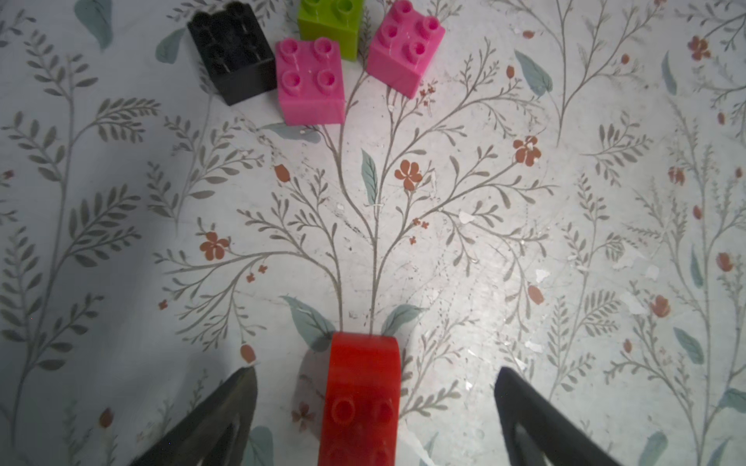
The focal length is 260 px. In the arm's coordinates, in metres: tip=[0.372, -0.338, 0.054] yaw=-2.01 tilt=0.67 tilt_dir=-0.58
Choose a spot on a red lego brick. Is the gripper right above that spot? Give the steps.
Red lego brick: pixel (361, 400)
Where the gripper would land: (368, 367)
Offset right in the picture: about -0.003 m
Offset up in the picture: about -0.011 m
Picture right, in the arm's axes = (cos(yaw), sin(yaw)) = (cos(-2.01), sin(-2.01)) = (-0.425, -0.905)
Picture up, in the arm's axes = (-sin(yaw), cos(yaw)) = (0.905, -0.425)
Move = offset right * picture right + offset up * picture up = -0.003 * (-0.425, -0.905) + (-0.011) * (0.905, -0.425) = (-0.009, 0.007) m
Goal = tip + move = (0.372, -0.338) + (-0.009, 0.007) = (0.363, -0.331) m
Distance to move = sqrt((-0.009)^2 + 0.007^2) = 0.011 m
Lined up (within 0.02 m)? 0.011 < 0.02, so yes
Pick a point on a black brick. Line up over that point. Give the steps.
Black brick: pixel (232, 53)
Where the gripper would land: (368, 367)
Offset right in the picture: about -0.065 m
Offset up in the picture: about 0.135 m
Picture right, in the arm's axes = (cos(yaw), sin(yaw)) = (cos(-2.01), sin(-2.01)) = (-0.425, -0.905)
Picture up, in the arm's axes = (-sin(yaw), cos(yaw)) = (0.905, -0.425)
Move = offset right * picture right + offset up * picture up = -0.065 * (-0.425, -0.905) + 0.135 * (0.905, -0.425) = (0.150, 0.001) m
Goal = tip + move = (0.372, -0.338) + (0.150, 0.001) = (0.522, -0.337) m
Distance to move = sqrt(0.150^2 + 0.001^2) = 0.150 m
Lined up already (within 0.02 m)? 0.150 >= 0.02, so no
